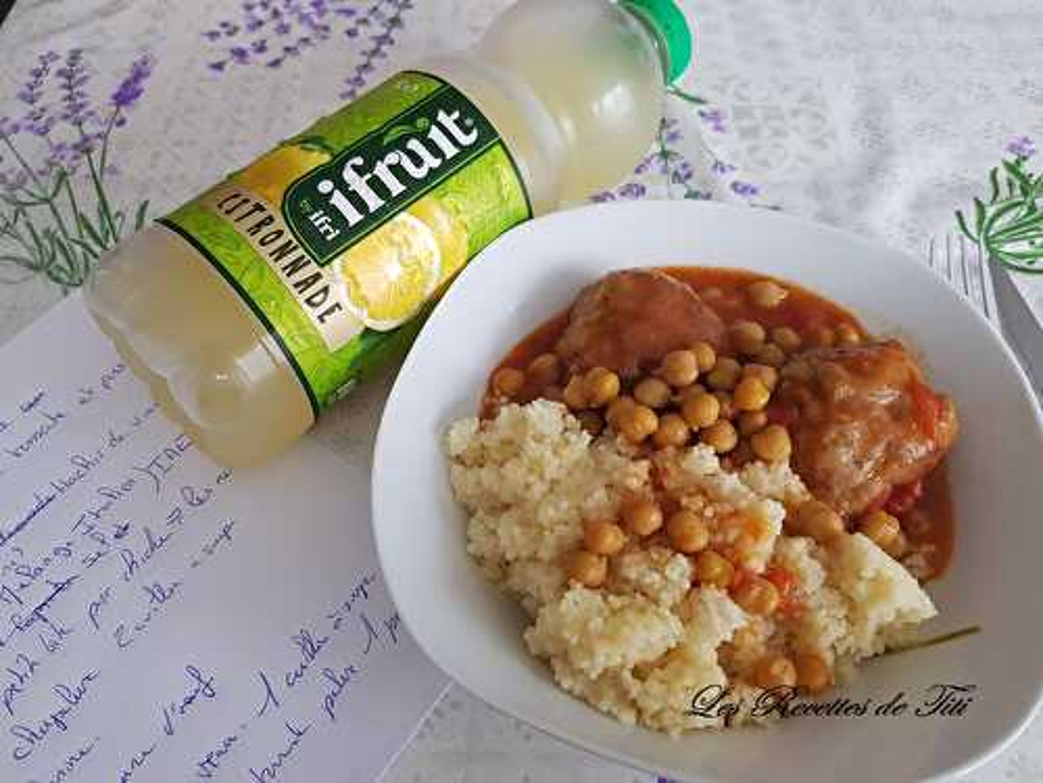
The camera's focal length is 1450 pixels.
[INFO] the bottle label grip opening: 8.3 centimetres.
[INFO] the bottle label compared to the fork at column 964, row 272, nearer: The bottle label.
